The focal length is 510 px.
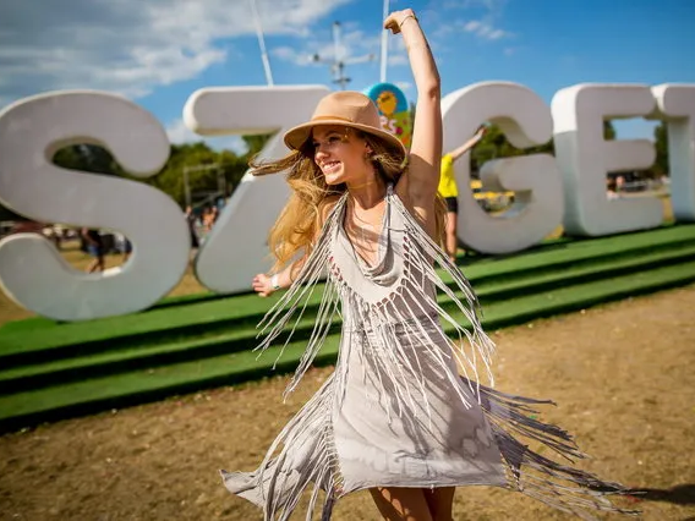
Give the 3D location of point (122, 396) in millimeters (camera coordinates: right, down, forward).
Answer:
(-1965, 1194, 4452)

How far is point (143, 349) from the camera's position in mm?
5180

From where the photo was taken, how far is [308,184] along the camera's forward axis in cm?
180

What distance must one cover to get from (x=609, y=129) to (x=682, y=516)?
196ft

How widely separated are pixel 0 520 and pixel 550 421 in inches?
136

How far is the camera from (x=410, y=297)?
1.61m

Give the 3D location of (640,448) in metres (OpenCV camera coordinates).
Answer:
(1.78, 1.14, 3.06)

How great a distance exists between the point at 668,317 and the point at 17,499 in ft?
20.5

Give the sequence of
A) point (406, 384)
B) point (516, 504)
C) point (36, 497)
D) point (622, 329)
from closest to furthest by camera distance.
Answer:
1. point (406, 384)
2. point (516, 504)
3. point (36, 497)
4. point (622, 329)

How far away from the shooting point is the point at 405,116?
8.04 metres

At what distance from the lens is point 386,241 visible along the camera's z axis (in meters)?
1.58

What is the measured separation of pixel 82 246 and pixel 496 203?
24.7 meters

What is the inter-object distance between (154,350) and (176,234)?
1.89 meters

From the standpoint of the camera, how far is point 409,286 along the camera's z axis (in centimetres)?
162

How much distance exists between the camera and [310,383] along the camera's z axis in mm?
4610

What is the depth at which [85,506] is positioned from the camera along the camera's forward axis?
299cm

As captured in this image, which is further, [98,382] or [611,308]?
[611,308]

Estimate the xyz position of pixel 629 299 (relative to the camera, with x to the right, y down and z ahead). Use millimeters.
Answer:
(3664, 500, 6534)

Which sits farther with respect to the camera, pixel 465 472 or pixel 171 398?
pixel 171 398

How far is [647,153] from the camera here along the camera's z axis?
32.3 ft

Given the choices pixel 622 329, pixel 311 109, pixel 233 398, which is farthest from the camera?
pixel 311 109

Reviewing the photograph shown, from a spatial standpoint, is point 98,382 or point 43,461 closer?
point 43,461

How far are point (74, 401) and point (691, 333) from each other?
587cm
